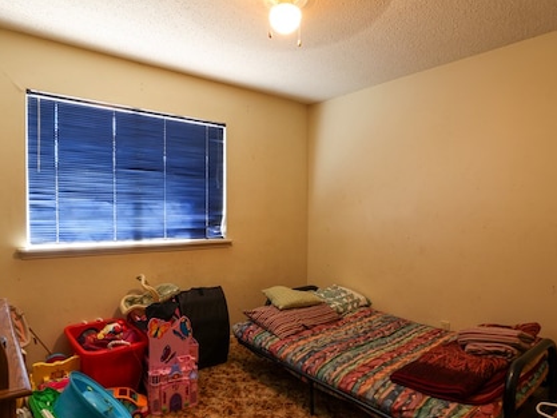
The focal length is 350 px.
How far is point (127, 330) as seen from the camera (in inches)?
98.5

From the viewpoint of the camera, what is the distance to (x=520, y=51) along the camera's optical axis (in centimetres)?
248

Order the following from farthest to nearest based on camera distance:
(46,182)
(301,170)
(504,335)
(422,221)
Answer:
(301,170)
(422,221)
(46,182)
(504,335)

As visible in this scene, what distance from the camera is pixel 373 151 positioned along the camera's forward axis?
11.0ft

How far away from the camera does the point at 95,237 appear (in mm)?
2674

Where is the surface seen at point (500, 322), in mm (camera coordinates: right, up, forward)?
(1584, -818, 2533)

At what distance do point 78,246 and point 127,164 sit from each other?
751 mm

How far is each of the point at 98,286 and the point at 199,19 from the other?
2.03 metres

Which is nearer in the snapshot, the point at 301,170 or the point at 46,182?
the point at 46,182

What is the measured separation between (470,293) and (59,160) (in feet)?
10.6

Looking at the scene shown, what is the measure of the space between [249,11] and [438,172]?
74.7 inches

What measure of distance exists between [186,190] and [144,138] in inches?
22.4

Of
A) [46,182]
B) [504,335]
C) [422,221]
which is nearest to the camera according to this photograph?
[504,335]

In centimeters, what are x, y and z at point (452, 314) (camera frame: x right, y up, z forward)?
(137, -84, 279)

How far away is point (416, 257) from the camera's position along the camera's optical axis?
3027 millimetres

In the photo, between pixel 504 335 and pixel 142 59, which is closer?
pixel 504 335

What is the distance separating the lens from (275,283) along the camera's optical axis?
12.2 ft

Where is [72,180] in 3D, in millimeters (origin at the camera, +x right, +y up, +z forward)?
(-1556, 209, 2579)

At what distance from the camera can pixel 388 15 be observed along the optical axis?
2.15 meters

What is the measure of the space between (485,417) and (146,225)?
2.61 m

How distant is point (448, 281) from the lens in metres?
2.82

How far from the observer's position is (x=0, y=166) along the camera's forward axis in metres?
2.26

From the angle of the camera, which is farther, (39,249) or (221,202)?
(221,202)
